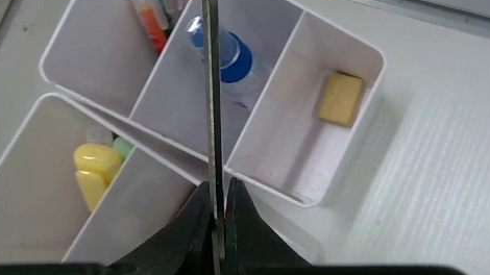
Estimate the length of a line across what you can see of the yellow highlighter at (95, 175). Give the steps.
Actual size ≈ 1.8 cm
Edges: (75, 163), (108, 184)
Size in pixels = √((108 − 75)² + (184 − 163)²) = 39 px
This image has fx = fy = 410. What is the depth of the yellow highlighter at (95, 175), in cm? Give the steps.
Depth = focal length × actual size / size in pixels = 410 × 1.8 / 39 = 18.9 cm
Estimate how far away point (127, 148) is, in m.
0.213
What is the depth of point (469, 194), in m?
0.256
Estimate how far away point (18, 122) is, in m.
0.379
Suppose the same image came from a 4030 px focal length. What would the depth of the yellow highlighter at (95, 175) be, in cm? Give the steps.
Depth = focal length × actual size / size in pixels = 4030 × 1.8 / 39 = 186.0 cm
